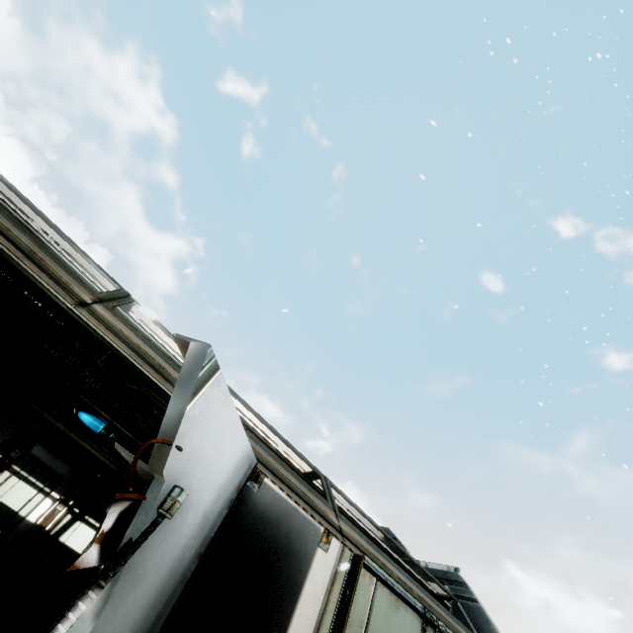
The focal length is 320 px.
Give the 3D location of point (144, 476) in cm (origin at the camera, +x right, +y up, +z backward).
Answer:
(-109, -101, -201)

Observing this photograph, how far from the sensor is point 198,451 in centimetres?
210

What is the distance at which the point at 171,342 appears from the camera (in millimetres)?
5906

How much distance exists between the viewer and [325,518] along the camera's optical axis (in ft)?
11.8

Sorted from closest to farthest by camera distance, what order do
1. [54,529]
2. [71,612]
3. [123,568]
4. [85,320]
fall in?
[71,612]
[123,568]
[85,320]
[54,529]

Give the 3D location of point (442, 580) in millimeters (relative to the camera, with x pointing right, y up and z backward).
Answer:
(2347, -4906, -5891)

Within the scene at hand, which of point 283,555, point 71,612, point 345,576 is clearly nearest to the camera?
point 71,612

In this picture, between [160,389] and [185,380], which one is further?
[160,389]

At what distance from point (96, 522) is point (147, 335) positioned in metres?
7.33

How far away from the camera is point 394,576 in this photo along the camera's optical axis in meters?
3.94

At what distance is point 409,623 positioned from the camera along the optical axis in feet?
10.7

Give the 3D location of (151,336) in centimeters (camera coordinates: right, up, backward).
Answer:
(-220, -27, -423)

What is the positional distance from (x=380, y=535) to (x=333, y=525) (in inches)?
188

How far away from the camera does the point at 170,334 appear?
3.92 metres

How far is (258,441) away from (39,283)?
8.44 feet

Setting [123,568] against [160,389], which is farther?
[160,389]

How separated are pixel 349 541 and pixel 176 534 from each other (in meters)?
2.36

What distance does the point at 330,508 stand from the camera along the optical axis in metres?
3.91

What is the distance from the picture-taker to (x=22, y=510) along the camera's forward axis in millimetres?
7477

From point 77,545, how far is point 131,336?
27.4 ft

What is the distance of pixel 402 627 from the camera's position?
10.4 feet

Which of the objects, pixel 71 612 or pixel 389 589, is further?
pixel 389 589

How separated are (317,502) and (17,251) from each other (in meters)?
3.86
